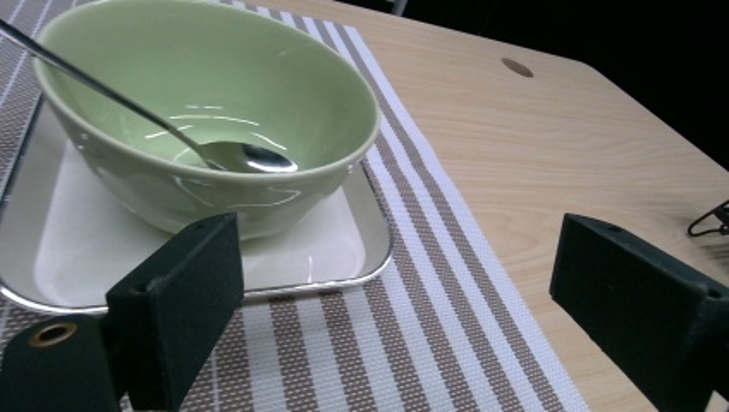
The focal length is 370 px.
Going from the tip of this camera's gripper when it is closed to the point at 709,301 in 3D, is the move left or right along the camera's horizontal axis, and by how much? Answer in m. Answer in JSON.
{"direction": "right", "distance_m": 0.047}

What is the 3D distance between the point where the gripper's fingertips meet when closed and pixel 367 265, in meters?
0.074

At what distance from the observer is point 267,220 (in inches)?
5.45

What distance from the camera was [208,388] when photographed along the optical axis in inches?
5.12

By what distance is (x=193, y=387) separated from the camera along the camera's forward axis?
129 millimetres

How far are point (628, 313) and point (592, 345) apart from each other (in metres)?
0.160

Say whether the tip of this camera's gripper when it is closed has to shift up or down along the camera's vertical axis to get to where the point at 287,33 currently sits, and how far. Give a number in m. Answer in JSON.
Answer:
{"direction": "up", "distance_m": 0.096}

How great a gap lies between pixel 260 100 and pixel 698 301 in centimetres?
19.7

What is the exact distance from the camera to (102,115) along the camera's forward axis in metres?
0.152

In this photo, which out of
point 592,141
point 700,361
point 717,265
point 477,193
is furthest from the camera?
point 592,141

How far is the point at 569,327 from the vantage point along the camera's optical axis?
209mm

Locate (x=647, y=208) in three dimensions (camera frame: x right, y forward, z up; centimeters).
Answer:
(26.5, 34.6, -0.2)

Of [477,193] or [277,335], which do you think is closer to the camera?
[277,335]

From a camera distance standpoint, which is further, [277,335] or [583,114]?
[583,114]

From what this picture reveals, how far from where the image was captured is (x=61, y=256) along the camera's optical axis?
0.465ft

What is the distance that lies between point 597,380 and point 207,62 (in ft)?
0.844

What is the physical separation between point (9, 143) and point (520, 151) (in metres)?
0.347

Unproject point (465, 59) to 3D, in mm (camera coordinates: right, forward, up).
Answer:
(125, 463, 183)

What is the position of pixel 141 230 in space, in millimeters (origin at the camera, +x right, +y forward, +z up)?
(-96, 160, -11)

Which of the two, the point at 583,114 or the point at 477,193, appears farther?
the point at 583,114

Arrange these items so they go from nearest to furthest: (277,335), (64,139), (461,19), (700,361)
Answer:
(700,361)
(277,335)
(64,139)
(461,19)

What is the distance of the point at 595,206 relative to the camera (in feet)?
1.030

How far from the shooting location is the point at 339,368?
15.0 cm

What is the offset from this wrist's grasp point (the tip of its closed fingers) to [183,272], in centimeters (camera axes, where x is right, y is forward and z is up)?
(-4.2, -4.8, -0.4)

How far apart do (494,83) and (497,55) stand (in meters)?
0.107

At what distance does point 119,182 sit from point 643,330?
14.4cm

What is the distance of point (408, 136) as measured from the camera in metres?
0.290
